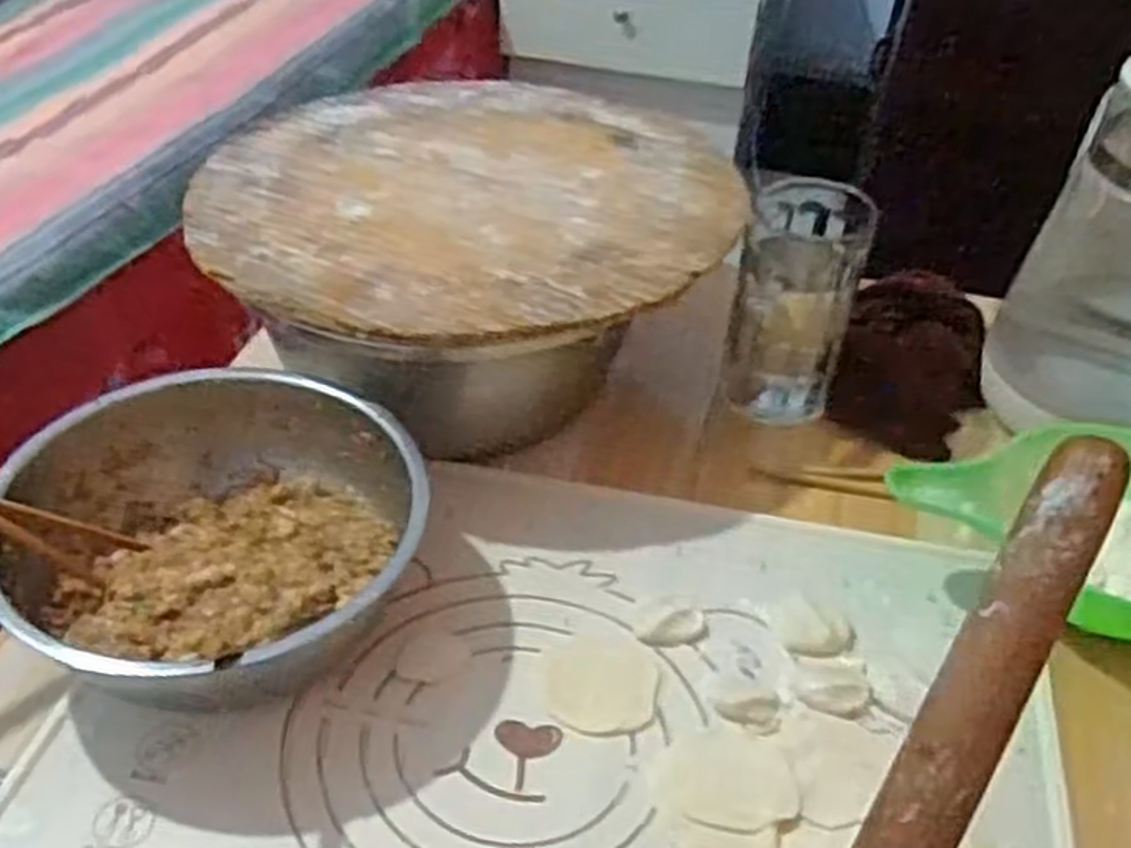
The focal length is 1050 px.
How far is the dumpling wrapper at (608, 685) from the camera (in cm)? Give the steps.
Edge pixels: (543, 685), (659, 685)
Physical span: about 6.1 cm
Span in pixels = 659 - 543 = 116 px
Distance from the camera = focal length * physical span / span in pixels = 1050 * 6.1 / 116 = 55.2 cm
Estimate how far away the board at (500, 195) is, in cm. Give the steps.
Edge pixels: (181, 213), (747, 213)
Physical span: about 37.5 cm
Span in pixels = 747 - 181 = 566 px
Distance from the camera = focal length * physical span / span in pixels = 1050 * 37.5 / 566 = 69.6 cm
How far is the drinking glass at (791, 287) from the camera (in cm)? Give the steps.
Edge pixels: (821, 179), (767, 426)
Physical span: about 16.3 cm
Span in pixels = sqrt((821 - 767)^2 + (426 - 179)^2) = 253 px
Distance from the camera = focal length * physical span / span in pixels = 1050 * 16.3 / 253 = 67.6 cm
